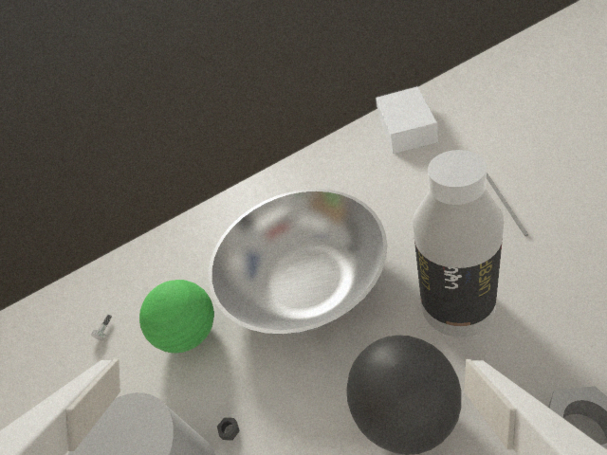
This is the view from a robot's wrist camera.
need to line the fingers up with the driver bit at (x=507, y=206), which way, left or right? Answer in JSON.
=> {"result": "right"}
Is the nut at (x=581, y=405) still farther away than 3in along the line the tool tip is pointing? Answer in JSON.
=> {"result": true}
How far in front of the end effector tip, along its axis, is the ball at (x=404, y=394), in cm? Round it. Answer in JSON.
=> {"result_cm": 10}
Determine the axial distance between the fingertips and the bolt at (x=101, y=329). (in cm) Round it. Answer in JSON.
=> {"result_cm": 26}
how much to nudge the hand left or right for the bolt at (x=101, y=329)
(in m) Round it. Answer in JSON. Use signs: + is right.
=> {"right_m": -0.17}
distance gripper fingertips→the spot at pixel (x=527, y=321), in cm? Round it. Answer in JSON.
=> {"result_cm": 25}
